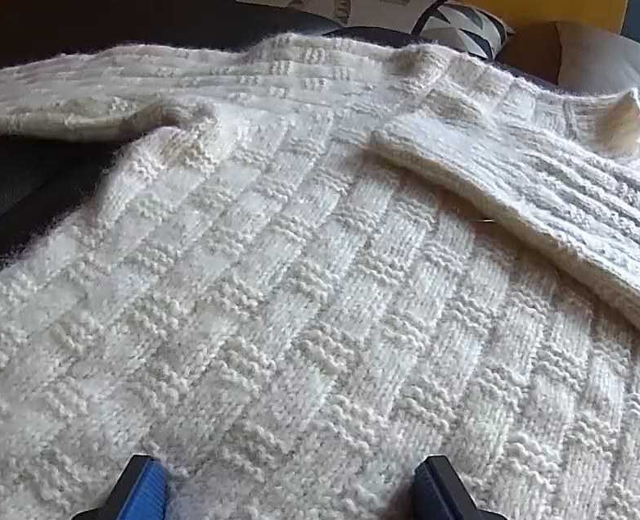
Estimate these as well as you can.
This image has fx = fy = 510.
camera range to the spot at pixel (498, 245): 7.4 in
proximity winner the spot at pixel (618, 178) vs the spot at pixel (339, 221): the spot at pixel (339, 221)
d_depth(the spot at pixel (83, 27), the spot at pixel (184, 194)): 10.3 in
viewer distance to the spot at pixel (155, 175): 7.7 in
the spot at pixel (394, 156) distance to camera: 8.4 in
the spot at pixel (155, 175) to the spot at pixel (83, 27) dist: 15.0 in
